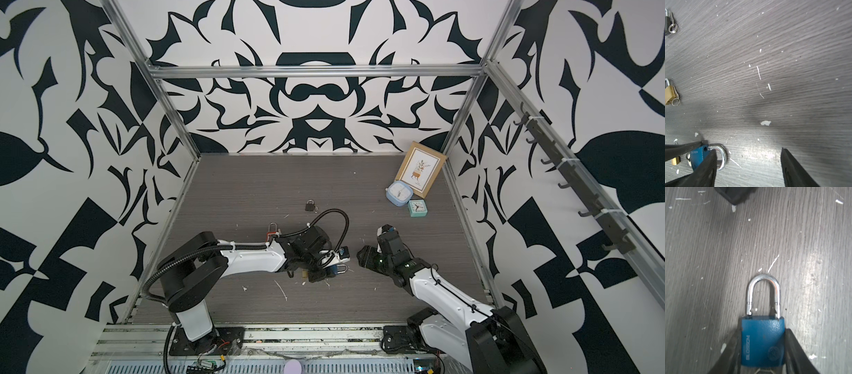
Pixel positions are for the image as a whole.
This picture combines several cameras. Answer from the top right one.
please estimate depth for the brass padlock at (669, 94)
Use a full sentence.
From where the picture was taken, the brass padlock at (669, 94) is about 21.6cm away.
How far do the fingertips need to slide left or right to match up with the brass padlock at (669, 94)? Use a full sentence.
Seen from the wrist camera, the brass padlock at (669, 94) is offset from the fingertips by 16.3cm left.
